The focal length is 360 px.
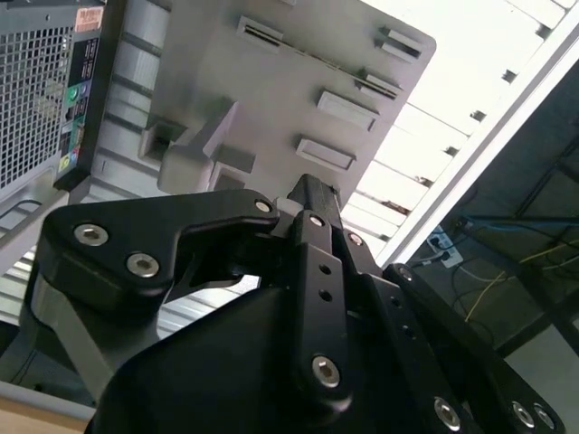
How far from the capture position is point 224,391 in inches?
2.40

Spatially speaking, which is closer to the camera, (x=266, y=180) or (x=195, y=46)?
(x=195, y=46)

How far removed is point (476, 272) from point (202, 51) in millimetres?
1451

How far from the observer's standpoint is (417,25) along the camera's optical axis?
299 millimetres

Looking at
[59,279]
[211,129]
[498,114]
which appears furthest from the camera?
[498,114]

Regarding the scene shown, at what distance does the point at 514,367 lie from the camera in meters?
1.630

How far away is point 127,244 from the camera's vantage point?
0.077m

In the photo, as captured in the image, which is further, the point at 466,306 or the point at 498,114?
the point at 466,306

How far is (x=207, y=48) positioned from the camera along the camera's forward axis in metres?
0.307

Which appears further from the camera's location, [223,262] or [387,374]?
[223,262]

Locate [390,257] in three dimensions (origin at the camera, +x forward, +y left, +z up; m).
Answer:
(0.429, -0.122, -0.051)

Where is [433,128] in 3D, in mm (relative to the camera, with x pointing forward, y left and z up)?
(346, -141, 83)

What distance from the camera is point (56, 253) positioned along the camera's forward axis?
0.227 feet

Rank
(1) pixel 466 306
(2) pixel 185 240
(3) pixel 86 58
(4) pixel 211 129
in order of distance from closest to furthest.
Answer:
(2) pixel 185 240
(4) pixel 211 129
(3) pixel 86 58
(1) pixel 466 306

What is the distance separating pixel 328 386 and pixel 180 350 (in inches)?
1.07

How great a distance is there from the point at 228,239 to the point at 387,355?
5.5 centimetres

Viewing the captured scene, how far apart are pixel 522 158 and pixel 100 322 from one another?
4.575ft

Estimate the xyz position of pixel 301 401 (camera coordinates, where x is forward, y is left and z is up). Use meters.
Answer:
(0.060, -0.002, -0.032)

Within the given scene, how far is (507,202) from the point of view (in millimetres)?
1264

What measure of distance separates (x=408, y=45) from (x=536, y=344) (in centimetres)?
177.3

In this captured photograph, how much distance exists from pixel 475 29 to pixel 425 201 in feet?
0.548

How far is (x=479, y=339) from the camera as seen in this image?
0.338 feet

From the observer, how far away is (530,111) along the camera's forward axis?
1.081 ft
